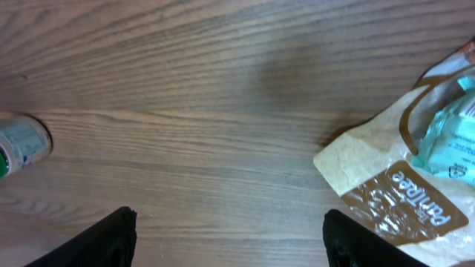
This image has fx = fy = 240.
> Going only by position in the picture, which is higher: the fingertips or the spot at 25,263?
the fingertips
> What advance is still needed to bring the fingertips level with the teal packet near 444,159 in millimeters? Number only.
82
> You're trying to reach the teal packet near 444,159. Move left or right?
right
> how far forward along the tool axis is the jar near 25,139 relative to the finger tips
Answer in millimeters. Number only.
204
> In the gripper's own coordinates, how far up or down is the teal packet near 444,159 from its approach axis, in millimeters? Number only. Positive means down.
20
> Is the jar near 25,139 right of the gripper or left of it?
left
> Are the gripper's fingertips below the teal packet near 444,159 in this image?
yes
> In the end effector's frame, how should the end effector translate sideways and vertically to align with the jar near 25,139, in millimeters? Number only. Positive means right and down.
(-274, 66)
